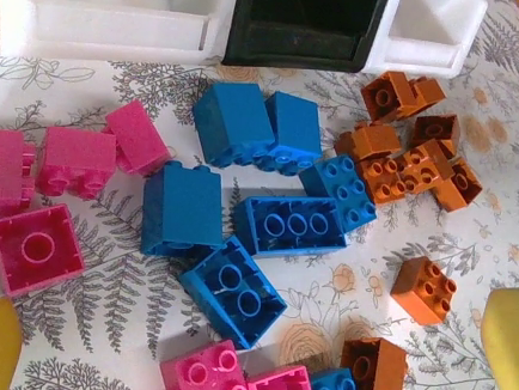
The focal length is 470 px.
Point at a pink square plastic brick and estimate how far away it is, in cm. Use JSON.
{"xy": [36, 244], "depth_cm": 19.9}
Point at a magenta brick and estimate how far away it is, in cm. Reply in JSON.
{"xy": [206, 385], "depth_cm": 21.1}
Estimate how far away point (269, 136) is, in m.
0.271
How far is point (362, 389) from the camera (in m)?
0.249
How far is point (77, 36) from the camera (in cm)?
23.1
